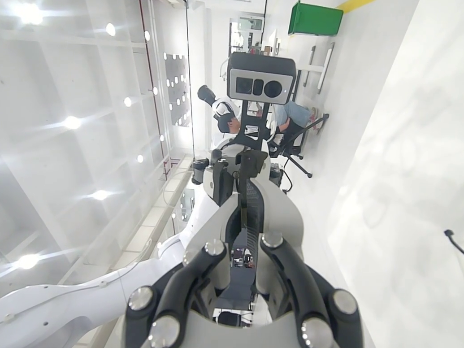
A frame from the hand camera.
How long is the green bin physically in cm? 49 cm
